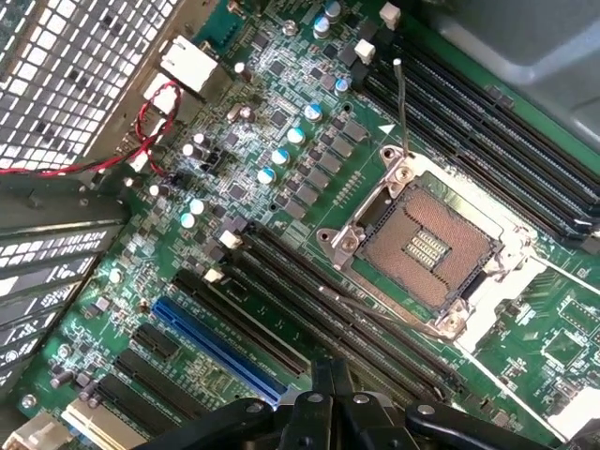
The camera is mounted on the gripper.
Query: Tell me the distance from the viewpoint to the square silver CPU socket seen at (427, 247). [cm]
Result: The camera is 20.0 cm from the square silver CPU socket seen at (427, 247).
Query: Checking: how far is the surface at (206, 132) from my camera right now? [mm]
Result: The camera is 205 mm from the surface at (206, 132).
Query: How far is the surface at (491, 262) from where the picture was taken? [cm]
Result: Estimated at 19.6 cm.
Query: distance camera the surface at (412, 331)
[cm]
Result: Around 20.4 cm.
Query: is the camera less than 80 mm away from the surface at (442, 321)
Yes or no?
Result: No
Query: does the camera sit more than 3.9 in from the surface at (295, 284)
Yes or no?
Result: Yes
